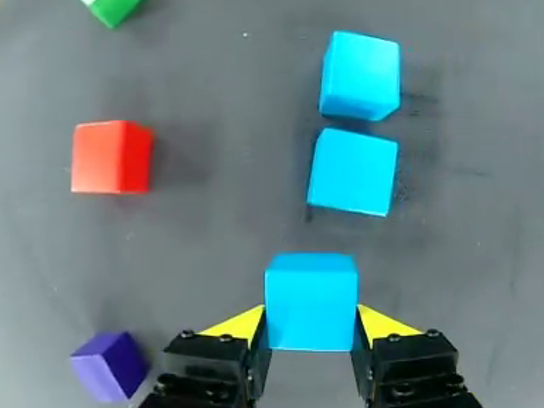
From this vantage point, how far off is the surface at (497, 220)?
Maybe 0.132 m.
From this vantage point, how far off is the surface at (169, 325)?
Maybe 0.144 m.
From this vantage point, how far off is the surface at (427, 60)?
Maybe 0.132 m.
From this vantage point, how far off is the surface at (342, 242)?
Maybe 0.137 m.
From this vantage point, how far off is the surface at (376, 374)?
Maybe 0.063 m.
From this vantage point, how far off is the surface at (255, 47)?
Maybe 0.137 m.
